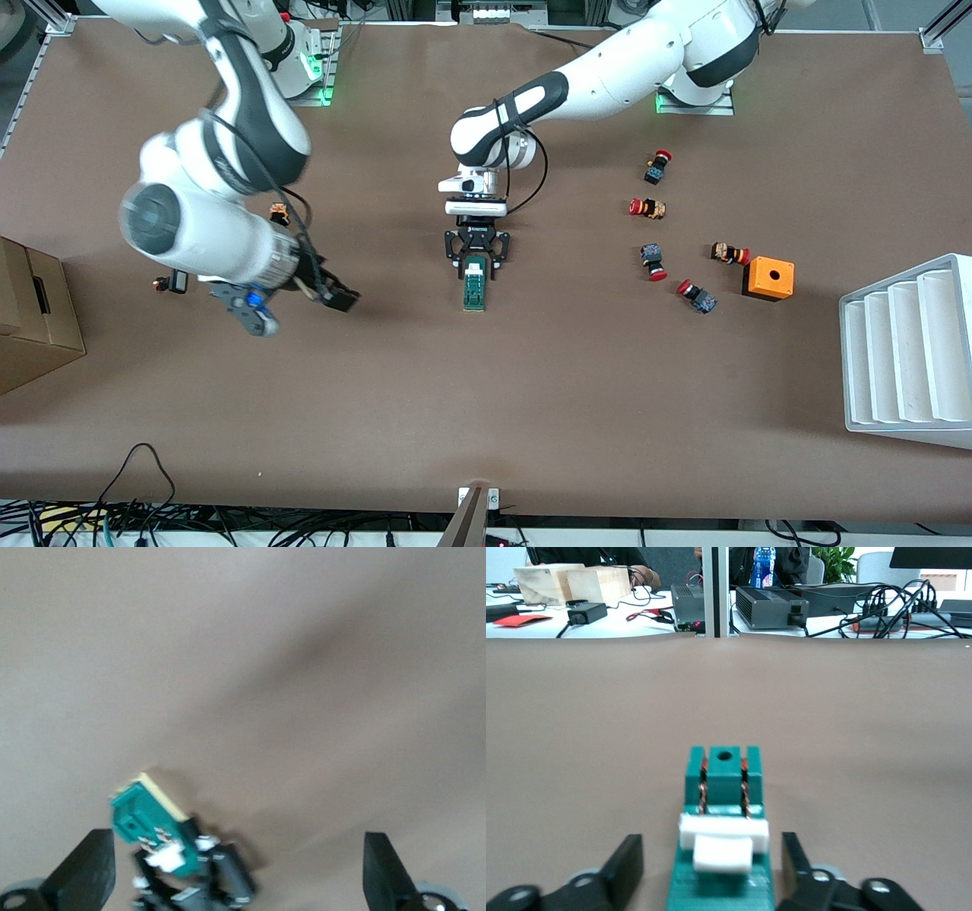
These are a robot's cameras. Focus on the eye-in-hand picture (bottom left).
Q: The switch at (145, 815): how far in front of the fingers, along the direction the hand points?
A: Approximately 0.259 metres.
